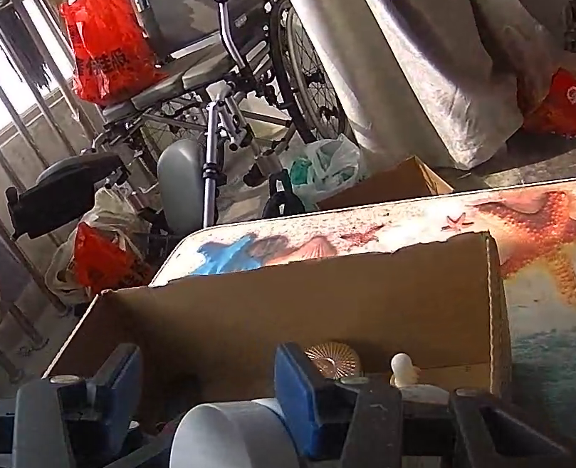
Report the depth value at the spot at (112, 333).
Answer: 43.4 cm
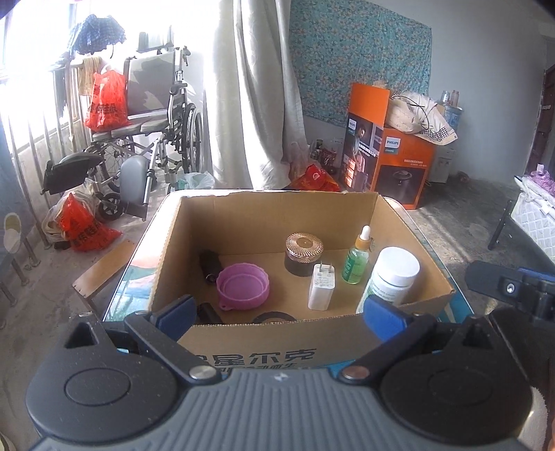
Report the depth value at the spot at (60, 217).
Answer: 100.1 cm
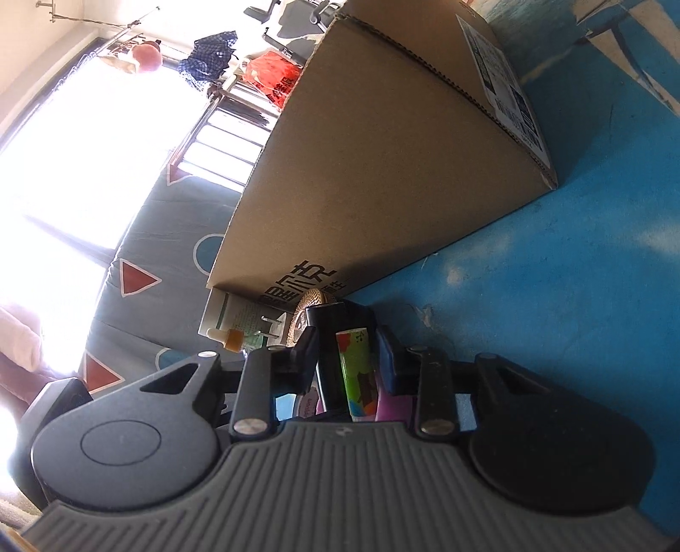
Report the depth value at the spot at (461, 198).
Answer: 13.8 cm
